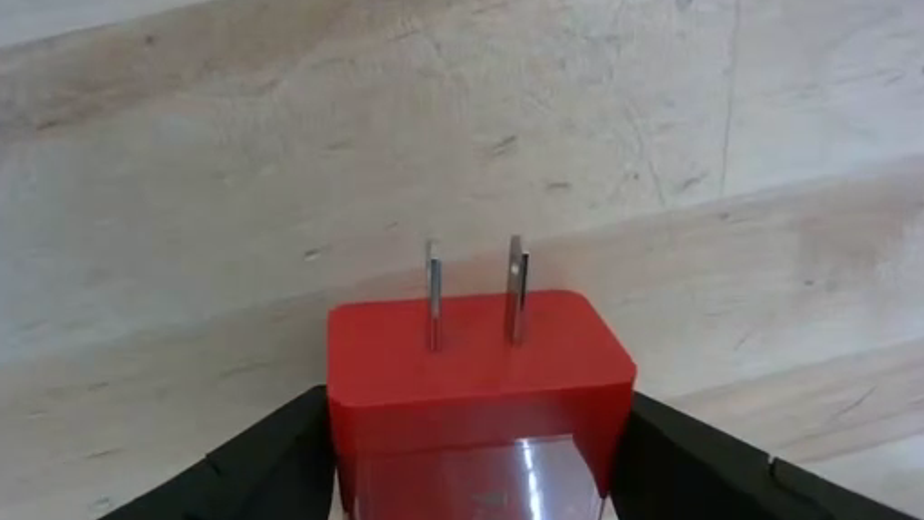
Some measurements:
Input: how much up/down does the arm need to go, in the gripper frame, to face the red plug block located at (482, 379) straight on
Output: 1.7 cm up
